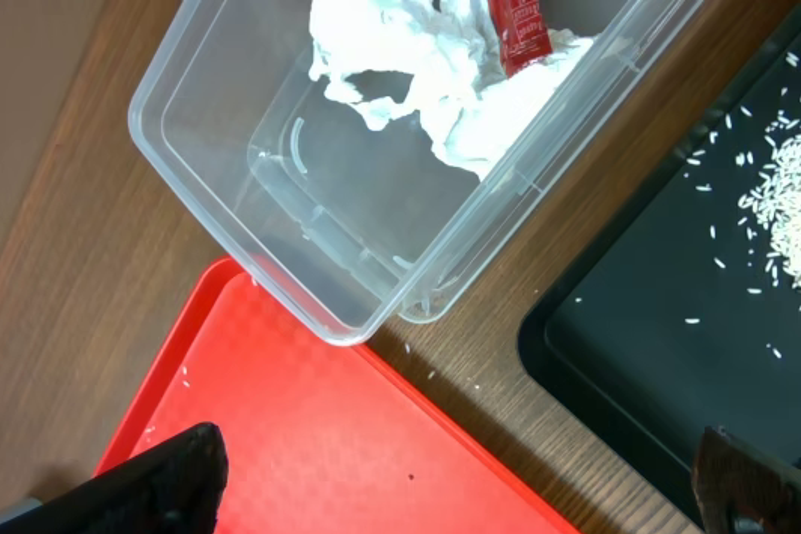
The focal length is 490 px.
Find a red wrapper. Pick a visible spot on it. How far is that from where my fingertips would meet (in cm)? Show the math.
Where the fingertips would meet: pixel (458, 448), depth ≈ 9.5 cm
Red wrapper: pixel (529, 45), depth ≈ 25.3 cm
Forward = object depth - fingertip depth = 25.3 - 9.5 = 15.8 cm
Right of the fingertips ≈ 3.7 cm
Down from the fingertips ≈ -15.1 cm
Total distance = √(forward² + right² + down²) = √(15.8² + 3.7² + (-15.1)²) = 22.2 cm
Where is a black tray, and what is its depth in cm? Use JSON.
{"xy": [655, 376], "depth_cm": 27.9}
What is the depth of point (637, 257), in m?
0.278
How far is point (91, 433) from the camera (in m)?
0.431
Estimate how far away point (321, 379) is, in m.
0.348
